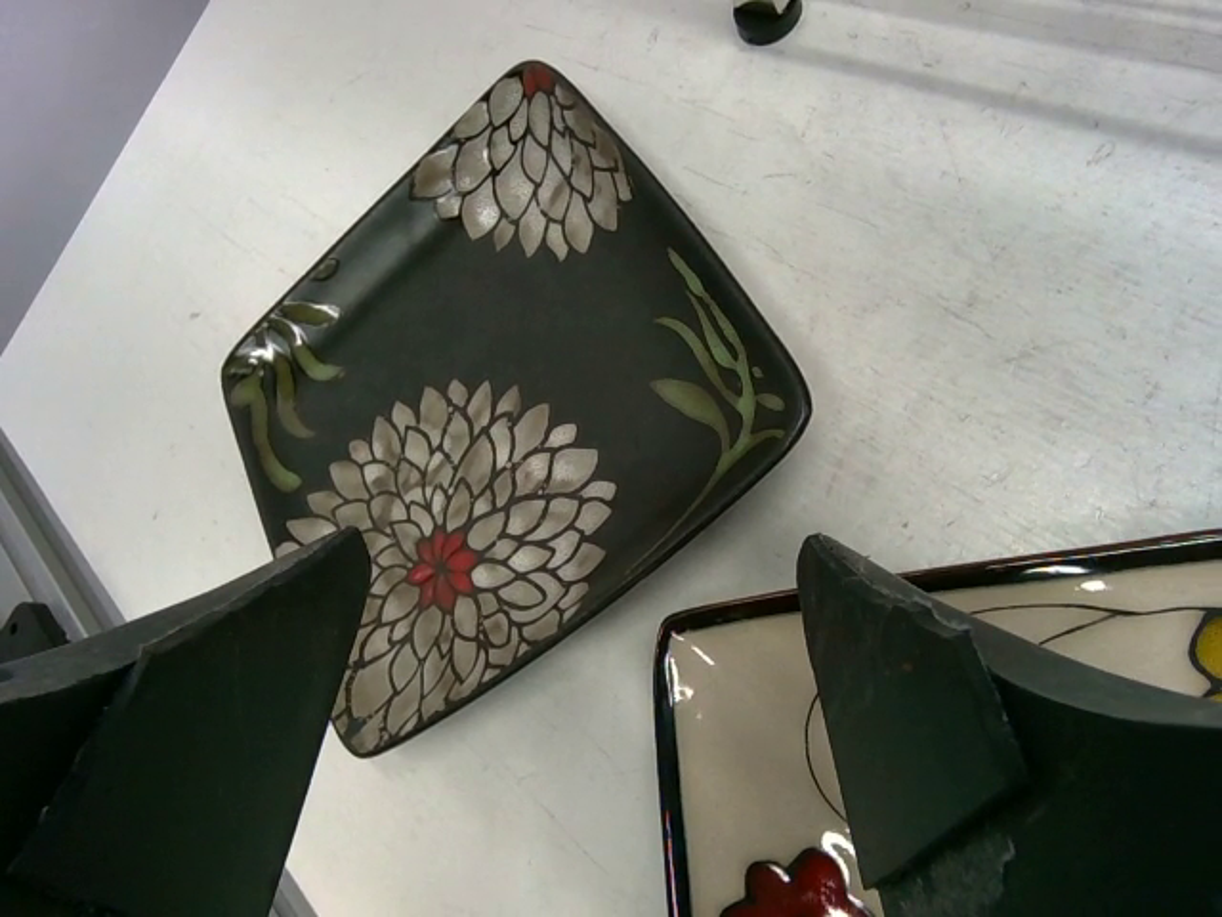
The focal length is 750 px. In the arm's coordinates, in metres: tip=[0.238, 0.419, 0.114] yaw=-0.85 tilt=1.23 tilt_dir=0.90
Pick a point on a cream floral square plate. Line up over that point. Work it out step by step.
Cream floral square plate: pixel (745, 746)
Going straight down, the gripper lands at: (709, 599)
Error right in the image ~ 0.008 m
Error up in the image ~ -0.039 m
Image right, in the arm's axes = (cos(yaw), sin(yaw)) = (cos(-0.85), sin(-0.85)) = (0.660, -0.751)
Image up, in the arm's axes = (-sin(yaw), cos(yaw)) = (0.751, 0.660)
Move = error right * image right + error up * image up = 0.008 * (0.660, -0.751) + (-0.039) * (0.751, 0.660) = (-0.024, -0.032) m
Target = tip + move = (0.238, 0.419) + (-0.024, -0.032) = (0.214, 0.387) m
Distance to move = sqrt((-0.024)**2 + (-0.032)**2) = 0.040 m
Lined up before moving (within 0.02 m)? 0.040 >= 0.02, so no
